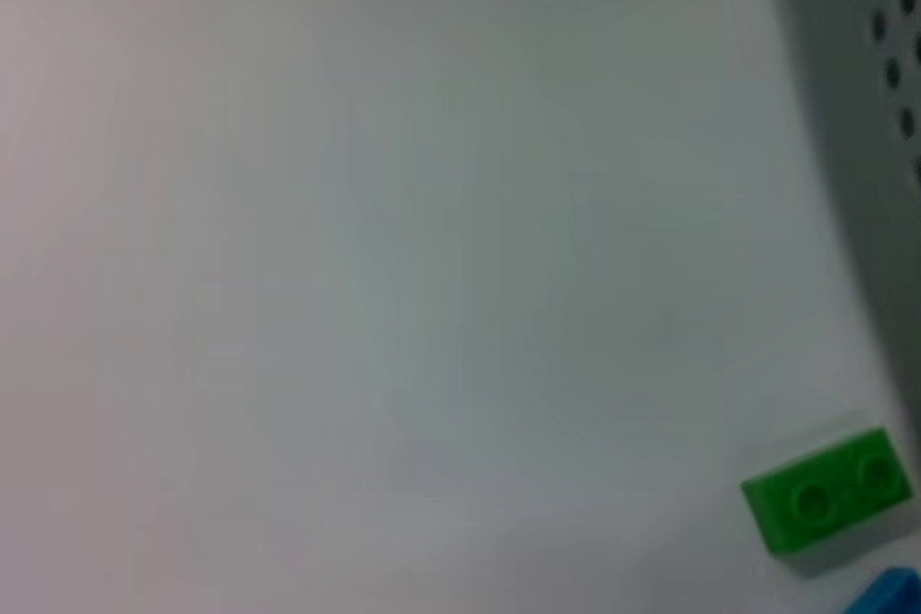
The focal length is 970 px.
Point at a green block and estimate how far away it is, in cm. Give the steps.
Position in the image: (850, 481)
Endpoints: (756, 522), (898, 461)
Span in pixels = √((898 - 756)² + (522 - 461)²) = 155 px
Physical span ≈ 3.3 cm
Depth = focal length × physical span / span in pixels = 970 × 3.3 / 155 = 20.7 cm
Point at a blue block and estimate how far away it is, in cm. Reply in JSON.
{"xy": [897, 613], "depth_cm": 20.3}
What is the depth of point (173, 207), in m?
0.201
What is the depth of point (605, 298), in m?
0.215
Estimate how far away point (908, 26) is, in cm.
18.7
